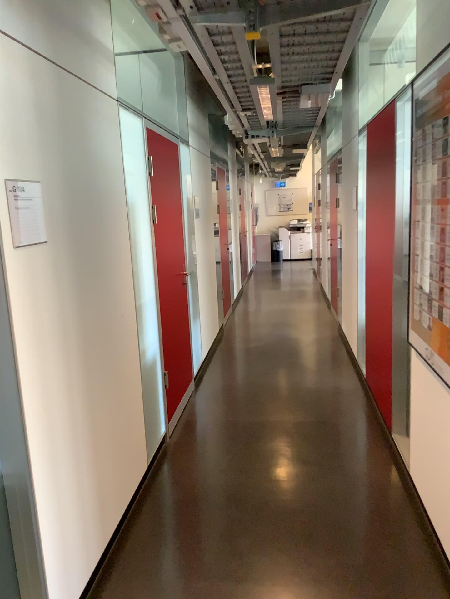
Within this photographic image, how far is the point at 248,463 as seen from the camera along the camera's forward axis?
3.09 m

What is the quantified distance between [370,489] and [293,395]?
1.43 metres

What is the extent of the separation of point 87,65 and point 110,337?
1.25 metres

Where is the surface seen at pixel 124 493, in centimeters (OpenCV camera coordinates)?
(-52, 105, 259)

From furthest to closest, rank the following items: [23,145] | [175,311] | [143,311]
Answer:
[175,311] > [143,311] > [23,145]

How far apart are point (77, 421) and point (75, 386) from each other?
148mm

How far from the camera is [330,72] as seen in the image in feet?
9.23

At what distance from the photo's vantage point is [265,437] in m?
3.42

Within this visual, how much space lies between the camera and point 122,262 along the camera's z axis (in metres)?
2.63

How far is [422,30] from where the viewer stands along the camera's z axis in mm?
2076

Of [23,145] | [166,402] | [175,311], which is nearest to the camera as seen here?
[23,145]

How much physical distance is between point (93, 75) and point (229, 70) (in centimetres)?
80

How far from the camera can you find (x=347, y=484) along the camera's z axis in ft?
9.23

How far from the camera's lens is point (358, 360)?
4.47 metres

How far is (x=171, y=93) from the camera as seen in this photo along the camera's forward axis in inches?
178

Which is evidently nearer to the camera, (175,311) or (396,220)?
(396,220)

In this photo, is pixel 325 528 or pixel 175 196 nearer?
pixel 325 528

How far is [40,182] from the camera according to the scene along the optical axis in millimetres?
1739

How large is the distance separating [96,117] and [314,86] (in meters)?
1.47

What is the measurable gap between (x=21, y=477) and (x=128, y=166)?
1739 millimetres

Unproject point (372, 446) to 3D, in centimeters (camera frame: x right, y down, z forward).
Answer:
(96, 100, 323)

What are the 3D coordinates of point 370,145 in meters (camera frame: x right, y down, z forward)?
(1.02, -1.03, 3.47)
